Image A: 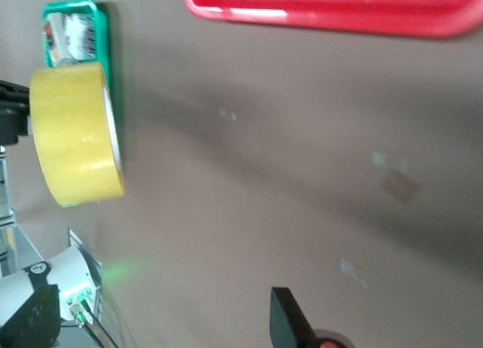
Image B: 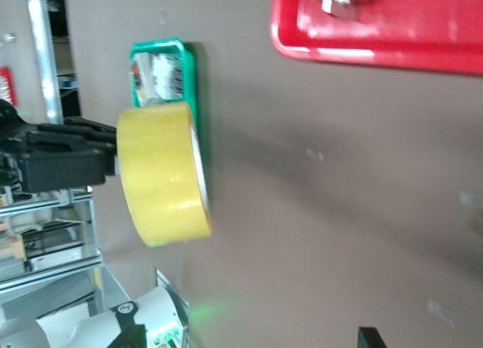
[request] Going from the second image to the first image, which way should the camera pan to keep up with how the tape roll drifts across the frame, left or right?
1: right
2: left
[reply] 2
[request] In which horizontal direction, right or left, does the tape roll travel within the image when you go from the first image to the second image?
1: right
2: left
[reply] 1
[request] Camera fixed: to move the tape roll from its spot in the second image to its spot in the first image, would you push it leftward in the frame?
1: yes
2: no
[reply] 1
